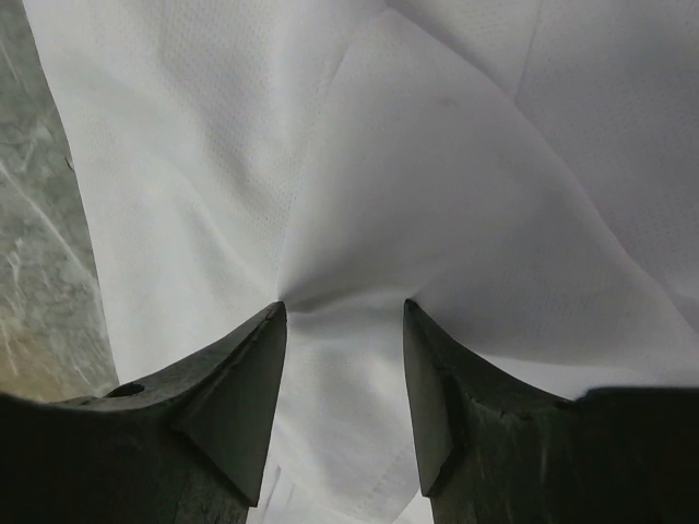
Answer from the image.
Project the fingertip-to-white cloth near [482, 158] vector onto the approach axis: how long is it? 1.3 centimetres
is it lined up with the white cloth near [482, 158] within 3.4 centimetres or not
True or false? False
